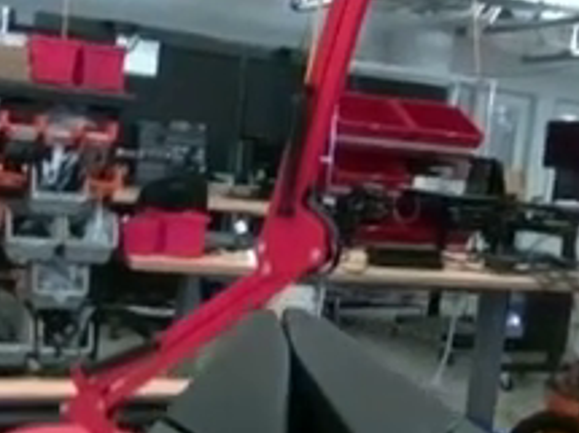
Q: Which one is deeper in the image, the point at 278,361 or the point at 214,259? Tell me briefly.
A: The point at 214,259.
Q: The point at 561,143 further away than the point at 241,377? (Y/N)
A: Y
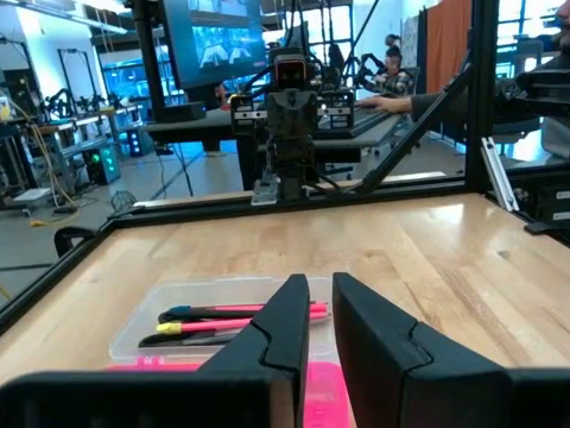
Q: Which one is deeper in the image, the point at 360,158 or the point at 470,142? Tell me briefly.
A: The point at 360,158.
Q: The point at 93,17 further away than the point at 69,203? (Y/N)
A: Y
